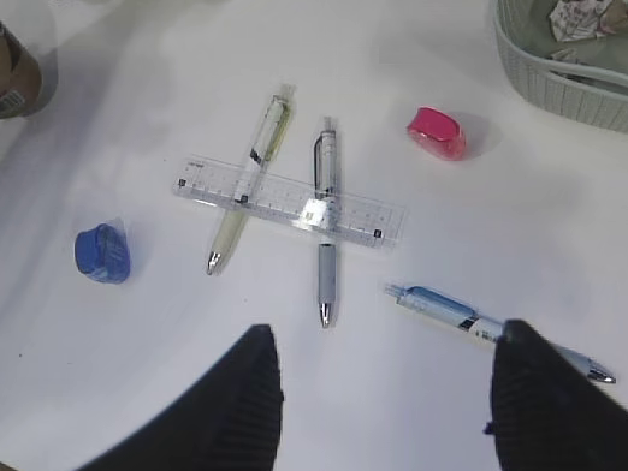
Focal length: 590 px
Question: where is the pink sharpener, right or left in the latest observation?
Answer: right

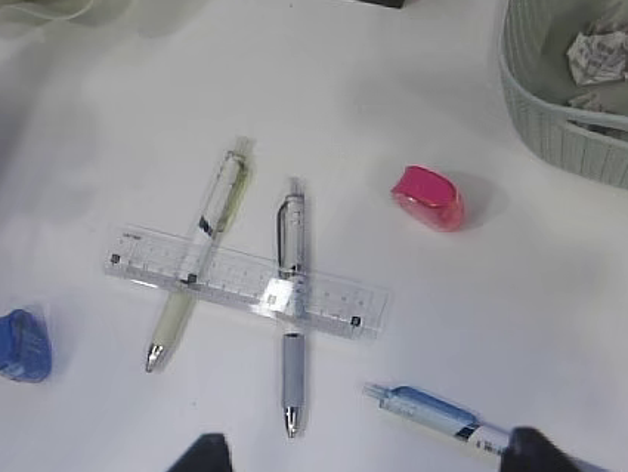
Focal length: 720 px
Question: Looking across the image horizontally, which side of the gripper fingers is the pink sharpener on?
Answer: right

